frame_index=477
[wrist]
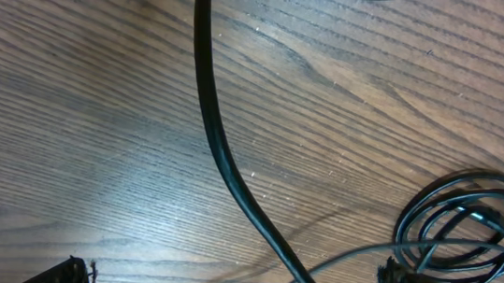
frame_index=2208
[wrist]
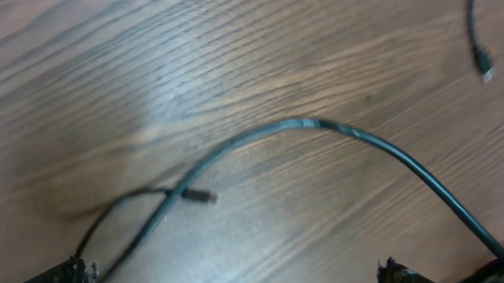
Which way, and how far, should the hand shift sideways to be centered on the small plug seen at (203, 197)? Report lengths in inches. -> Close to 1.3 inches to the left.
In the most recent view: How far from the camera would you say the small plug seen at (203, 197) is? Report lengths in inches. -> 11.6 inches or so.
